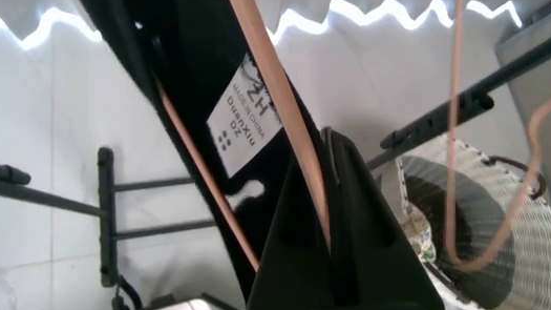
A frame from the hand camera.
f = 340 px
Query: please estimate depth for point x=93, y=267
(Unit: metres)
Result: 1.003 metres
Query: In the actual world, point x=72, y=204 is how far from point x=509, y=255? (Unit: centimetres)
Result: 110.4 centimetres
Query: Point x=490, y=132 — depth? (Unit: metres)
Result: 1.320 metres
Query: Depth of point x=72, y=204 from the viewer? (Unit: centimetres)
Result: 79.6 centimetres
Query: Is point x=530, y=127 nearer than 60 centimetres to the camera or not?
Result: no
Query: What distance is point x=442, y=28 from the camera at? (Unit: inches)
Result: 55.1 inches
